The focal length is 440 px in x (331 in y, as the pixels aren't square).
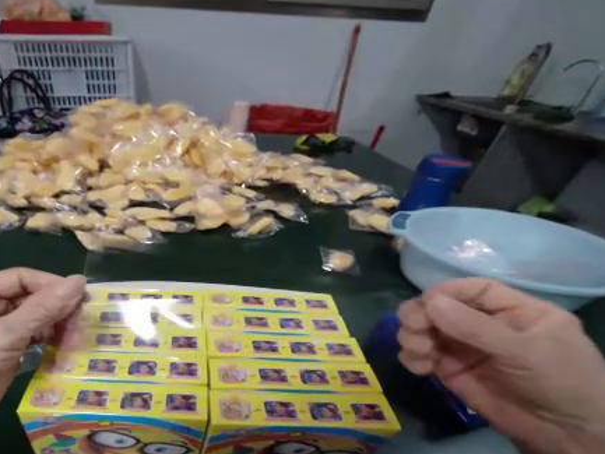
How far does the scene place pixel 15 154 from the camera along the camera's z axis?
0.874 m

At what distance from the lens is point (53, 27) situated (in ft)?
4.518

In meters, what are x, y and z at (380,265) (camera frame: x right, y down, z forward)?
(0.150, 0.108, 0.968)

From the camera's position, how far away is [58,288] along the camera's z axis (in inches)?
7.90

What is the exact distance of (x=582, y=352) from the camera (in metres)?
0.224

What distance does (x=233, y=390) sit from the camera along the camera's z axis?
0.234 metres

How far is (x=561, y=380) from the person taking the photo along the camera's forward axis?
21.0 centimetres

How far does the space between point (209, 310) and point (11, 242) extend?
0.518 m

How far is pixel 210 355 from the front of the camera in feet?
0.852

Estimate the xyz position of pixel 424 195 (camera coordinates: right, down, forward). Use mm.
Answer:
(219, -68, 991)

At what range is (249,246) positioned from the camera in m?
0.801

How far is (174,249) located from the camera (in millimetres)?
728

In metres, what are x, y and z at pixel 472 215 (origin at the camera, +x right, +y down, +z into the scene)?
(0.268, -0.013, 0.870)
